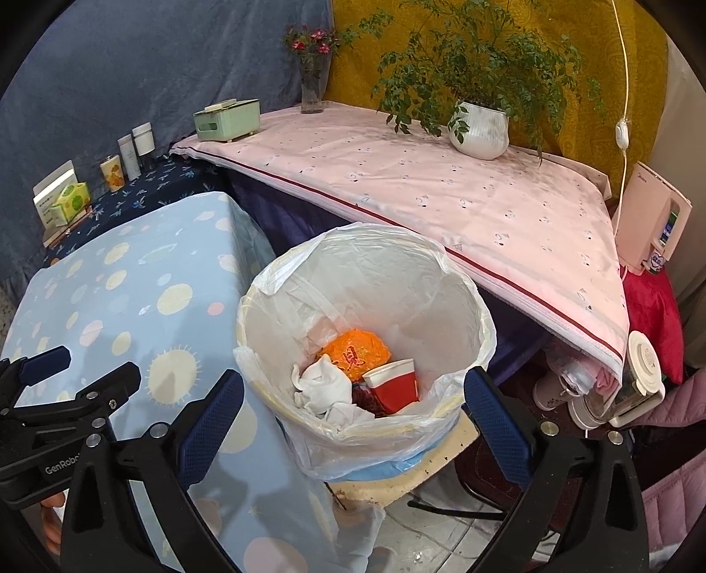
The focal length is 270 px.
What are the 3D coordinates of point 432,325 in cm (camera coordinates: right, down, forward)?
(10.4, 3.8, 35.9)

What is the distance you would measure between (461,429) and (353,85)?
1.273 metres

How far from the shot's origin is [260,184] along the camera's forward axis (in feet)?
2.488

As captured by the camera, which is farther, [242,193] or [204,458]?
[242,193]

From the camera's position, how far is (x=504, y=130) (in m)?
0.495

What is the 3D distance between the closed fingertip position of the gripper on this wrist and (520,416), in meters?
0.078

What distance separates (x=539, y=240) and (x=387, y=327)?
10.81 inches

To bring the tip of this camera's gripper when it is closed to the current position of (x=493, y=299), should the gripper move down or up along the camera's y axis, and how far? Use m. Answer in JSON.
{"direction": "up", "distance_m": 0.033}

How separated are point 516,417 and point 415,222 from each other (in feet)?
0.954

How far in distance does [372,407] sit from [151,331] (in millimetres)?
307

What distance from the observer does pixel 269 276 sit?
289mm

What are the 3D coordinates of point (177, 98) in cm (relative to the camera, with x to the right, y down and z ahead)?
(-70.2, -78.5, 68.7)

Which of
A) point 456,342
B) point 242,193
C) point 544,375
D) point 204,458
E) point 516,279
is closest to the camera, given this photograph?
point 204,458

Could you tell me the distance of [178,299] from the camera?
0.924 ft

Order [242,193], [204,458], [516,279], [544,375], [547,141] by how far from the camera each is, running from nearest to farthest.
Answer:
[204,458] < [516,279] < [544,375] < [547,141] < [242,193]

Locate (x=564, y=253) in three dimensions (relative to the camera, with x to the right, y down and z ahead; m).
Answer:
(0.308, -0.064, 0.314)

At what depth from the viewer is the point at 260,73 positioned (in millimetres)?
845

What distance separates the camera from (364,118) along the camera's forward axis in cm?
83.5

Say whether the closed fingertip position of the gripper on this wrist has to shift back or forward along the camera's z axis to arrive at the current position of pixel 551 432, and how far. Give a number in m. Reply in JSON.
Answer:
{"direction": "back", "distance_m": 0.068}

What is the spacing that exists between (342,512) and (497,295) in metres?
0.360

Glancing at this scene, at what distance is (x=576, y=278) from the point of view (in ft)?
0.878

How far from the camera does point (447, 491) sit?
713 mm

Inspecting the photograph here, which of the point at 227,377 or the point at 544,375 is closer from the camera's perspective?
the point at 227,377

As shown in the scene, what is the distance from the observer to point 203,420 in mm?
74

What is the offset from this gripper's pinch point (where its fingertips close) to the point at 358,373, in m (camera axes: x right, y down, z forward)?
(0.004, 0.078, 0.272)

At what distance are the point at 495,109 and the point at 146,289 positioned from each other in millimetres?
836
